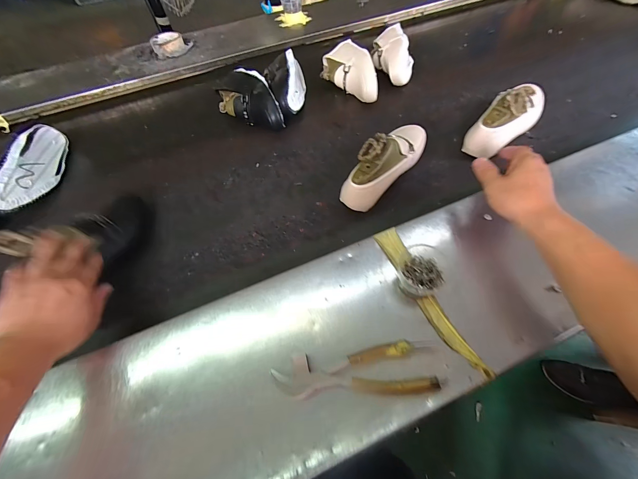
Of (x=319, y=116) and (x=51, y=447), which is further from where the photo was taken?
(x=319, y=116)

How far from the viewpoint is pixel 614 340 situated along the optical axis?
0.252 m

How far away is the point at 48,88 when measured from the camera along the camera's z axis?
757mm

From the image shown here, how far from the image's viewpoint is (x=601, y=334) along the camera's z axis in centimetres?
26.2

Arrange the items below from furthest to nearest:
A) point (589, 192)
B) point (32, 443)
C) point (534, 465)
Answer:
point (534, 465) → point (589, 192) → point (32, 443)

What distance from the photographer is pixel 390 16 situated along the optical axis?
87.1 cm

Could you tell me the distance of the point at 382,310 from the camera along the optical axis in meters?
0.355

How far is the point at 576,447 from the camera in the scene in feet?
2.668

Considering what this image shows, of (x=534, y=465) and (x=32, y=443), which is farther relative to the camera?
(x=534, y=465)

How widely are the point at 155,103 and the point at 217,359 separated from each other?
0.726m

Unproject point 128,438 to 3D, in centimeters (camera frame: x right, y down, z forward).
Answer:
(-20.8, 21.6, 29.9)

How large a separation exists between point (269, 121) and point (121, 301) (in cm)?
41.6

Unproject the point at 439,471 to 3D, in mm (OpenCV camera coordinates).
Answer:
(349, 669, 796)

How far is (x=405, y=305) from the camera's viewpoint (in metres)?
0.359

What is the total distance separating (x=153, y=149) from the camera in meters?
0.614

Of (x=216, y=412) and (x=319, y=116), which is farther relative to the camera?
(x=319, y=116)

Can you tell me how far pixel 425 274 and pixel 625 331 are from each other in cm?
17.6

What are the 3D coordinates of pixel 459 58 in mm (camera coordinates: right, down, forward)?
(394, -504, 768)

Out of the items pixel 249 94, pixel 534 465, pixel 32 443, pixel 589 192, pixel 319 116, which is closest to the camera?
pixel 32 443

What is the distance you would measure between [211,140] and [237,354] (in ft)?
1.595

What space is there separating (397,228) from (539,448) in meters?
0.933

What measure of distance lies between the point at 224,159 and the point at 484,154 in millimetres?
520

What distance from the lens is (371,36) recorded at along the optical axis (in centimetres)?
86.1
